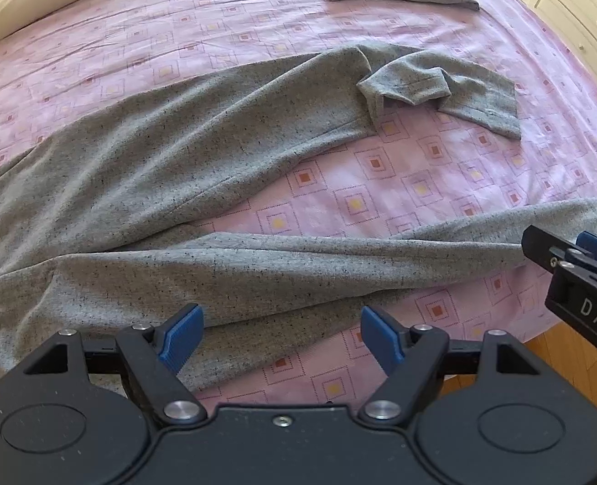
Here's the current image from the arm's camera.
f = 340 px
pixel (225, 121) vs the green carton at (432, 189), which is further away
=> I can't spot any green carton.
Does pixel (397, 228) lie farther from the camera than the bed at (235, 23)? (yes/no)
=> No
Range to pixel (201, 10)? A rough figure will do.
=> Around 46 cm
